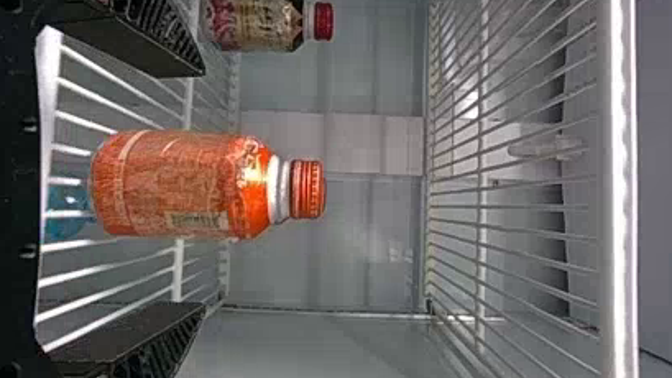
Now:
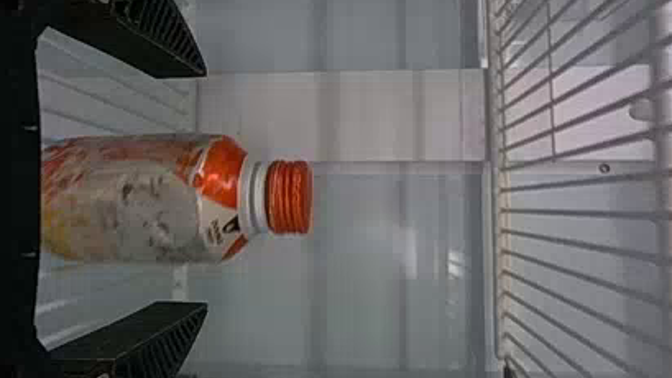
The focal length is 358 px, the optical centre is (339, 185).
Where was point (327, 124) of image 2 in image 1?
[324, 148]
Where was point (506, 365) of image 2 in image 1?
[428, 298]
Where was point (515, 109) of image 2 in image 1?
[440, 145]
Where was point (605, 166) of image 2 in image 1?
[495, 182]
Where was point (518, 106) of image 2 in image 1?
[443, 143]
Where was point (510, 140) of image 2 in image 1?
[437, 164]
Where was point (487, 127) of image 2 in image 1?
[423, 155]
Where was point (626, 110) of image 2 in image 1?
[506, 149]
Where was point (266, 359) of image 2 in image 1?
[279, 299]
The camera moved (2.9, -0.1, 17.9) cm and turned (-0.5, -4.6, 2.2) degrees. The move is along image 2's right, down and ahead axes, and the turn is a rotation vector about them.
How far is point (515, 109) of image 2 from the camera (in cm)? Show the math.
Same point in image 1: (440, 145)
Lens distortion: small
With the camera's turn undone = (440, 145) rotated by (0.5, 4.6, -2.2) degrees = (470, 136)
Disparity in x = 470 - 515 = -45 px
Pixels from centre = 470 - 339 = 131 px
Depth = (focal length · move right - pixels from centre · move ahead) / disparity = (358 · 2.9 - 131 · 17.9) / (-45) = (1038.2 - 2344.9) / (-45) = -1306.7 / (-45) = 29.0 cm
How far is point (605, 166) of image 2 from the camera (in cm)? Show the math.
Same point in image 1: (495, 182)
Lens distortion: small
With the camera's turn undone = (495, 182) rotated by (0.5, 4.6, -2.2) degrees = (530, 172)
Disparity in x = 530 - 605 = -75 px
Pixels from centre = 530 - 339 = 191 px
Depth = (focal length · move right - pixels from centre · move ahead) / disparity = (358 · 2.9 - 191 · 17.9) / (-75) = (1038.2 - 3418.9) / (-75) = -2380.7 / (-75) = 31.7 cm
